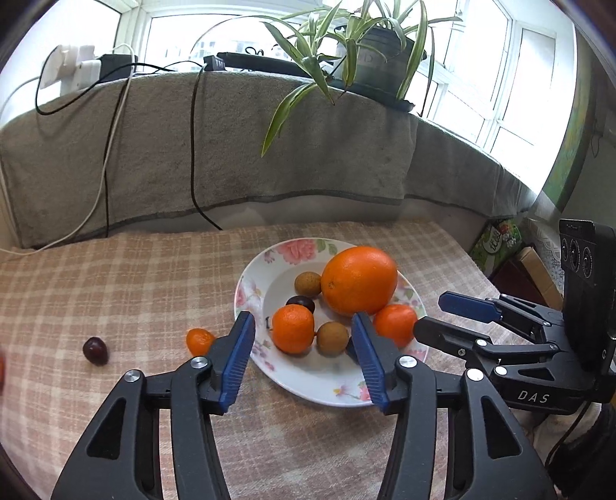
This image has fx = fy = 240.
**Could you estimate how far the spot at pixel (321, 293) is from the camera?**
240 millimetres

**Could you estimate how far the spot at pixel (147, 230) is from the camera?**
264 millimetres

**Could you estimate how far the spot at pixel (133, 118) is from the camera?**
176 millimetres

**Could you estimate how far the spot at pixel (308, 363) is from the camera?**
175 millimetres

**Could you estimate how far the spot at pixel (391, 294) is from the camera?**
202 millimetres

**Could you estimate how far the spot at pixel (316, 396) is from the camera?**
134 millimetres

